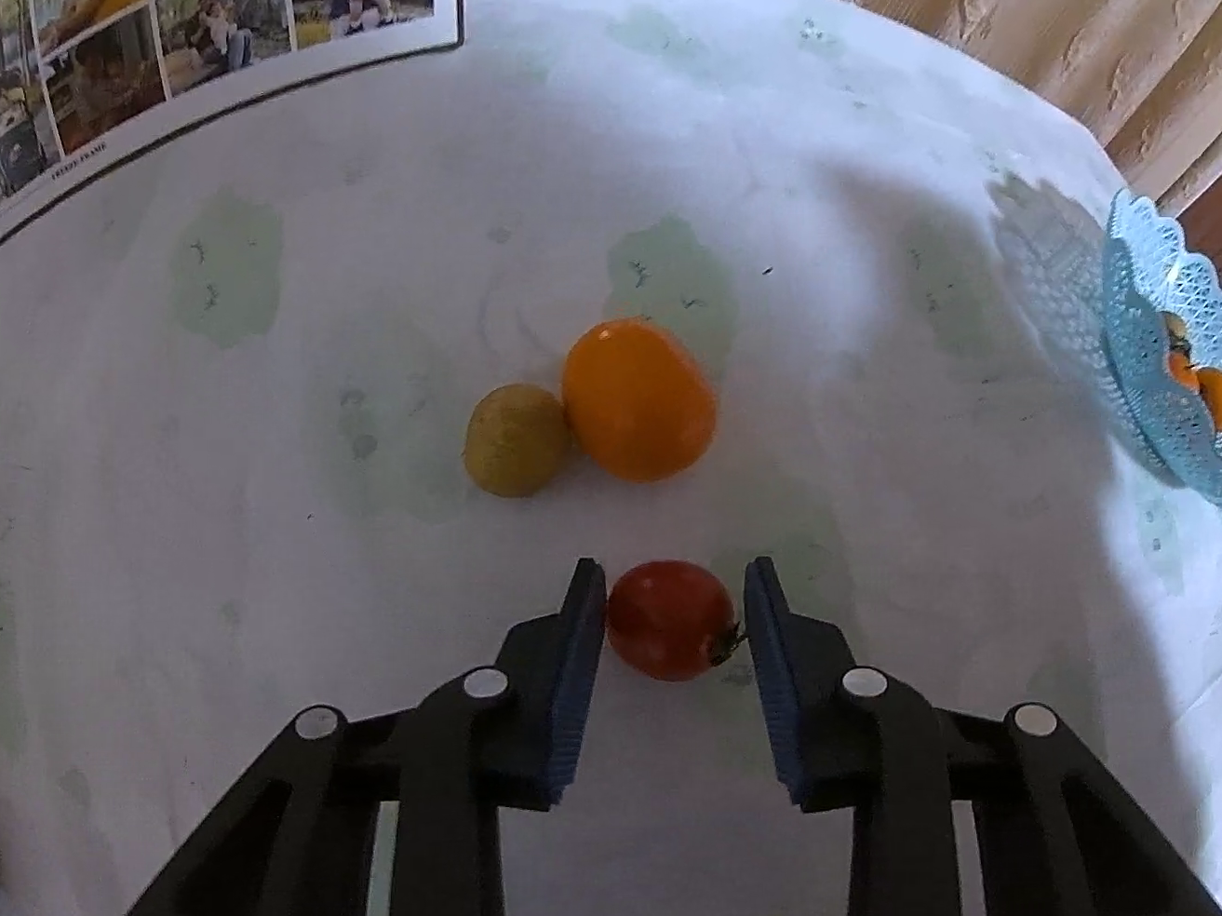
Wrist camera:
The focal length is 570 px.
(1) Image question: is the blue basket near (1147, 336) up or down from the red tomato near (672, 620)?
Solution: up
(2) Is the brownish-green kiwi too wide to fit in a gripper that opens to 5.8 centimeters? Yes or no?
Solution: no
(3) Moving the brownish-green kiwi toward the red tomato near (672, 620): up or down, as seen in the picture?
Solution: down
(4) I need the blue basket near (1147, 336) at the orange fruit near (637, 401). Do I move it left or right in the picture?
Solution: left
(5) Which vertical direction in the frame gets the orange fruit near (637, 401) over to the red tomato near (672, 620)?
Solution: down
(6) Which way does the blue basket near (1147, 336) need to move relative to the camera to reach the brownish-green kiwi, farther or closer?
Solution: closer
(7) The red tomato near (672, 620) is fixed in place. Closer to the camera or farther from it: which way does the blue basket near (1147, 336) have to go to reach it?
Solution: closer
